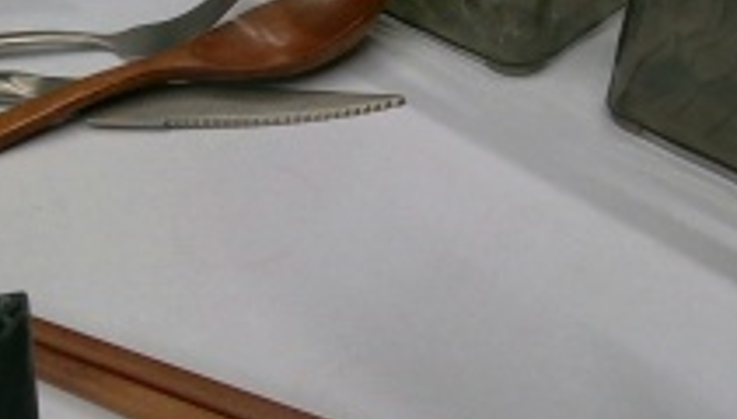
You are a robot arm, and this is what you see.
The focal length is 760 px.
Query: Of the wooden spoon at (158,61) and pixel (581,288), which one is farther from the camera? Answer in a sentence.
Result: For pixel (581,288) versus the wooden spoon at (158,61), the deeper object is the wooden spoon at (158,61).
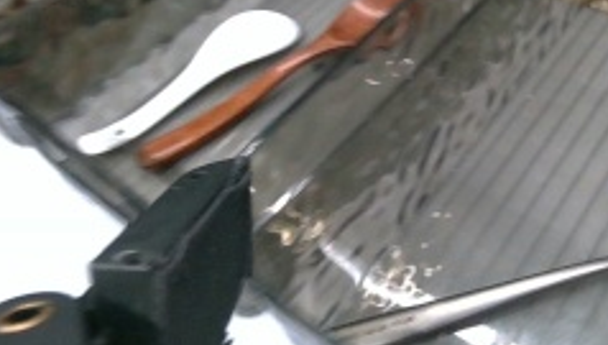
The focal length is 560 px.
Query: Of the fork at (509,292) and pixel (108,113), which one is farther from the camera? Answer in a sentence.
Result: For pixel (108,113) versus the fork at (509,292), the deeper object is pixel (108,113).
